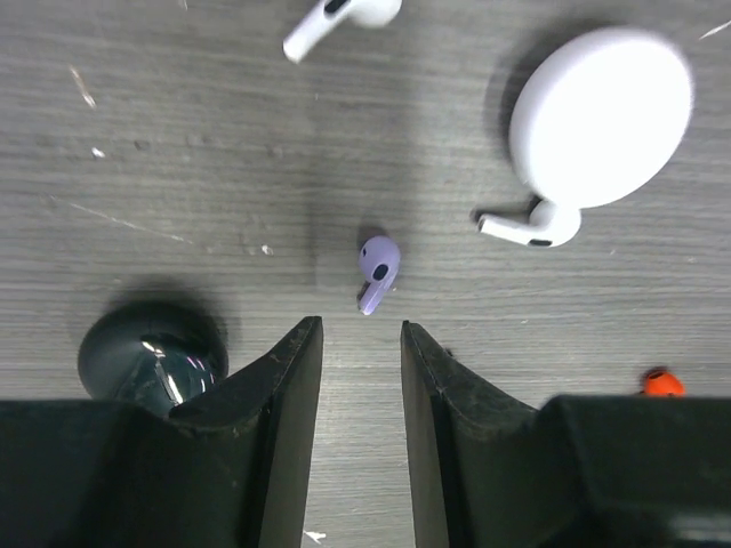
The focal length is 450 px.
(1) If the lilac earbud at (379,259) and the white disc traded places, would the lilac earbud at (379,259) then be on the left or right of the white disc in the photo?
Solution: Right.
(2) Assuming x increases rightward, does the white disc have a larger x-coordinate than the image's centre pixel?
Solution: Yes.
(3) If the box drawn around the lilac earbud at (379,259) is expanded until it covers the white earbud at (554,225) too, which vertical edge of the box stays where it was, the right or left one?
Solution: Left.
